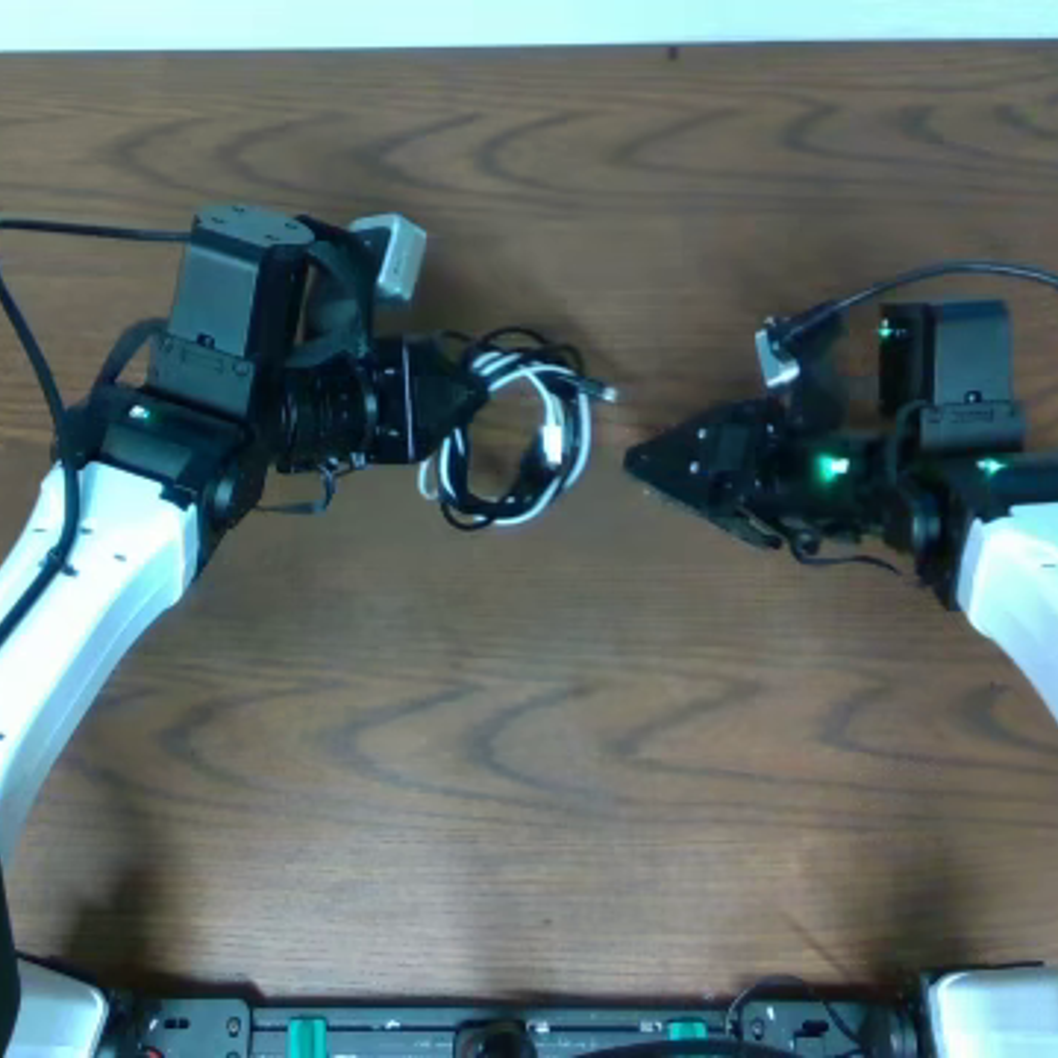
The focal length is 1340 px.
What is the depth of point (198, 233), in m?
0.588
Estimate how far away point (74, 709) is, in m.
0.512
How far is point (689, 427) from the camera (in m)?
0.785
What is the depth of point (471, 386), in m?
0.758
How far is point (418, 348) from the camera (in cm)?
67.4
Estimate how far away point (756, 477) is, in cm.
73.1
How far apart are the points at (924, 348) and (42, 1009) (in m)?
0.528
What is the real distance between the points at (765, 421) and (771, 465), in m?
0.026
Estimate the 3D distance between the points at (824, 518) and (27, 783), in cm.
45.3
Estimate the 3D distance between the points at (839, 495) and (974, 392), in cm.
9.1
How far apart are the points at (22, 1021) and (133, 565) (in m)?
0.216
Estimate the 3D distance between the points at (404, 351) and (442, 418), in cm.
8.1
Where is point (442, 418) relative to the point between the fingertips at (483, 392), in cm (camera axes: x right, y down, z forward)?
-2.5, 1.8, -2.9
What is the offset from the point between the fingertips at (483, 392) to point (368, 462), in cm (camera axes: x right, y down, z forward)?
-6.6, 4.4, -6.7
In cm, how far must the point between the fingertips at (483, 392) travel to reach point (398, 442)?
10.7
